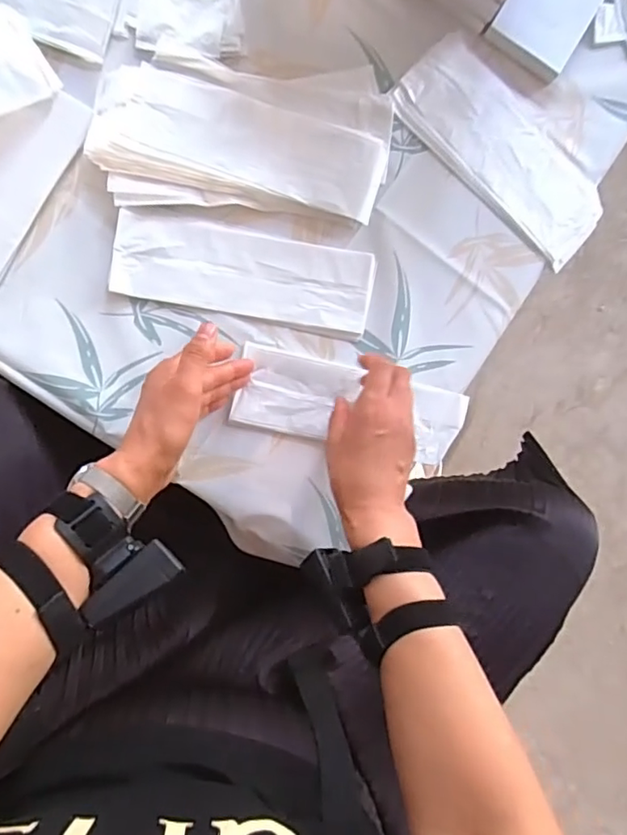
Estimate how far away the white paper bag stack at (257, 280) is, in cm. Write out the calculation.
Endpoints: (112, 246), (371, 297)
Physical size ≈ 26.2 cm
Size in the image = √((371 − 112)² + (297 − 246)²) = 264 px
Focal length ≈ 570 px
Distance = focal length × physical size ÷ size in the image = 570 × 26.2 ÷ 264 = 56.6 cm
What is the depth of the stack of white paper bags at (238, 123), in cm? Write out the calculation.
Endpoints: (96, 111), (389, 150)
Physical size ≈ 28.6 cm
Size in the image = √((389 − 96)² + (150 − 111)²) = 296 px
Distance = focal length × physical size ÷ size in the image = 570 × 28.6 ÷ 296 = 55.1 cm
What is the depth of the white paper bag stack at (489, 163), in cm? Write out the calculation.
Endpoints: (417, 60), (590, 233)
Physical size ≈ 25.5 cm
Size in the image = √((590 − 417)² + (233 − 60)²) = 245 px
Distance = focal length × physical size ÷ size in the image = 570 × 25.5 ÷ 245 = 59.3 cm
